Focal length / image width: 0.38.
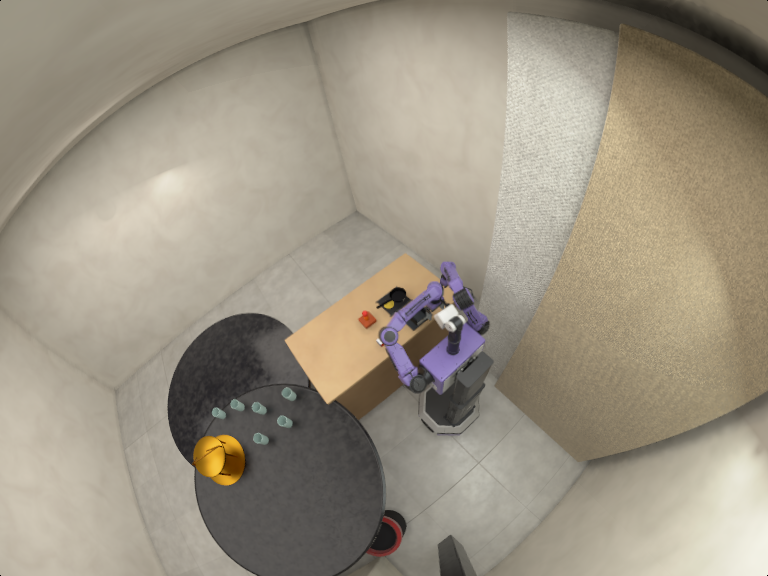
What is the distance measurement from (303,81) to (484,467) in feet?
13.784

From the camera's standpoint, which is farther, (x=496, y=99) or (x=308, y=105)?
(x=308, y=105)

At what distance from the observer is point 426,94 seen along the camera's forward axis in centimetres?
179.5

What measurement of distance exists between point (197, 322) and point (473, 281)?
11.775 feet

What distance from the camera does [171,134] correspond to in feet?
6.591

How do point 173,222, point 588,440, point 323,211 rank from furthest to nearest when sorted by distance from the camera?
1. point 323,211
2. point 173,222
3. point 588,440

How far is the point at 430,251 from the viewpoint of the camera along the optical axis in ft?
10.642

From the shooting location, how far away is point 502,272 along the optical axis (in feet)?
5.036

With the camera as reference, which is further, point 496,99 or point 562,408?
point 562,408

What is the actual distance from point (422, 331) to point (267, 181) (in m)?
2.488

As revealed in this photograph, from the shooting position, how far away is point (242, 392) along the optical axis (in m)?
1.922

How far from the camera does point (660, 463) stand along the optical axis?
2.787ft

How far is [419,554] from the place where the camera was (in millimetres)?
1609

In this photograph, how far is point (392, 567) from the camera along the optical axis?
59.55 inches

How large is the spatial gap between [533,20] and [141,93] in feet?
9.952

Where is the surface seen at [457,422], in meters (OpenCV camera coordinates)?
(0.573, 1.049, 2.040)

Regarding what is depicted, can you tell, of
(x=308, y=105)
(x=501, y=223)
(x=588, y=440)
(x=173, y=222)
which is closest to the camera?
(x=501, y=223)

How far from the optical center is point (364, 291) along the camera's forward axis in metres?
2.279

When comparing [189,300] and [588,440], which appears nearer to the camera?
[588,440]

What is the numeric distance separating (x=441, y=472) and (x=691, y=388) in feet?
6.386

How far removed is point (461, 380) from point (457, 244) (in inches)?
66.66

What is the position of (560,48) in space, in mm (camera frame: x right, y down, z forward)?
(547, -743, 555)

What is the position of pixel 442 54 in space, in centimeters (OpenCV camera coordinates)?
(38.2, -152.5, 143.0)
